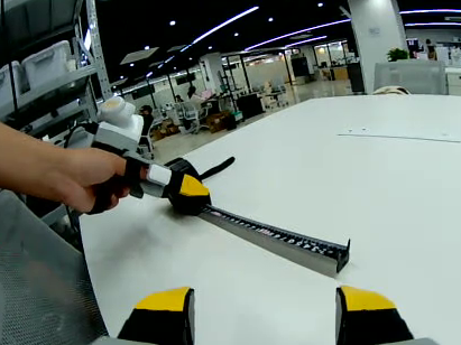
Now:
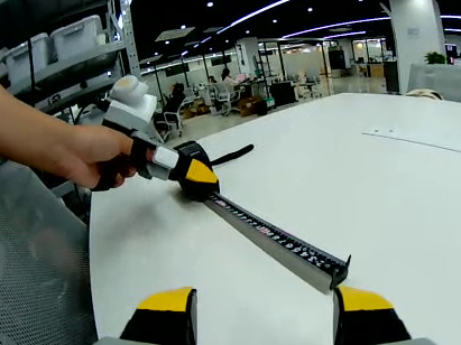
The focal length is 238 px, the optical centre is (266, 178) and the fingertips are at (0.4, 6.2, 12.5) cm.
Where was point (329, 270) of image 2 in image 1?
[333, 255]
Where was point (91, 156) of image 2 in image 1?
[87, 179]
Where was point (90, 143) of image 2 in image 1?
[84, 166]
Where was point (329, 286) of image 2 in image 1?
[335, 269]
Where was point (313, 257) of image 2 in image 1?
[315, 247]
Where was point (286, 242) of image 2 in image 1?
[287, 238]
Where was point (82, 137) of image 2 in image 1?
[76, 160]
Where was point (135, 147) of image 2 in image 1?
[128, 167]
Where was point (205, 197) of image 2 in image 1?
[199, 210]
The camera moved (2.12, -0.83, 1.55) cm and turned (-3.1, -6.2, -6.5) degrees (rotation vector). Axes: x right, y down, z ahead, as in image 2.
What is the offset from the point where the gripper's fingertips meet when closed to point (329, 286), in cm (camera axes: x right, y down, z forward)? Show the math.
In image 1: (335, 269)
Lens distortion: noticeable, but triangulation still works here
Corrected for the turn = (335, 269) rotated by (3.1, 6.2, 6.5) degrees = (352, 266)
Parallax in x = 352 - 329 = 23 px
Pixels from centre = 352 - 266 = 86 px
Depth = (focal length · move right - pixels from centre · move ahead) / parallax = (238 · 2.12 - 86 · 1.55) / 23 = (504.56 - 133.3) / 23 = 371.26 / 23 = 16.1 cm
Right of the camera ≈ 4.8 cm
Down from the camera ≈ 8.1 cm
Offset = (right, down, depth) - fingertips = (4.8, 8.1, 16.1) - (0.4, 6.2, 12.5) = (4.4, 1.9, 3.6) cm
Between the fingers? no
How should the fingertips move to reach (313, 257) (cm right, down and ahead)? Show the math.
In image 1: (315, 247)
Lens distortion: small
Corrected for the turn = (315, 247) rotated by (3.1, 6.2, 6.5) degrees = (334, 241)
Parallax in x = 334 - 313 = 21 px
Pixels from centre = 334 - 266 = 68 px
Depth = (focal length · move right - pixels from centre · move ahead) / parallax = (238 · 2.12 - 68 · 1.55) / 21 = (504.56 - 105.4) / 21 = 399.16 / 21 = 19.0 cm
Right of the camera ≈ 4.0 cm
Down from the camera ≈ 6.7 cm
Offset = (right, down, depth) - fingertips = (4.0, 6.7, 19.0) - (0.4, 6.2, 12.5) = (3.6, 0.5, 6.5) cm
Between the fingers? no
